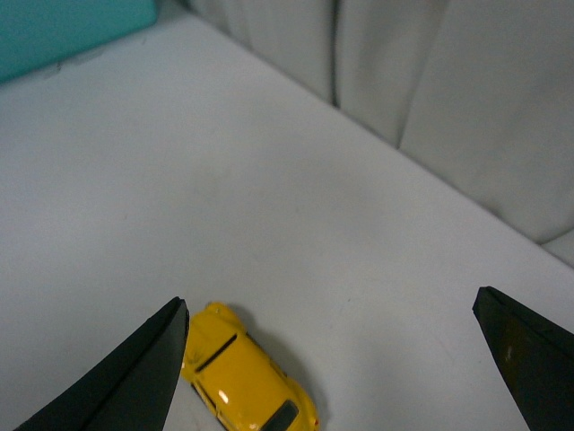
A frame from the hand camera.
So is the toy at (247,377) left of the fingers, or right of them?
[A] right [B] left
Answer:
B
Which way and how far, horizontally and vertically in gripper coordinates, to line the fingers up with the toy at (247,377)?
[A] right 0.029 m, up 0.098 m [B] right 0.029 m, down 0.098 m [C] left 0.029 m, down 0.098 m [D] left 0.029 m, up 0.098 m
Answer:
C
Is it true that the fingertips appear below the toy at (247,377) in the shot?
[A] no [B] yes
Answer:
A
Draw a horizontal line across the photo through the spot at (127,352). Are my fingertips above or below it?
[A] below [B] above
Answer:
B
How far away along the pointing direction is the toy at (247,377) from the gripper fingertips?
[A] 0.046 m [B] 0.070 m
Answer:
A
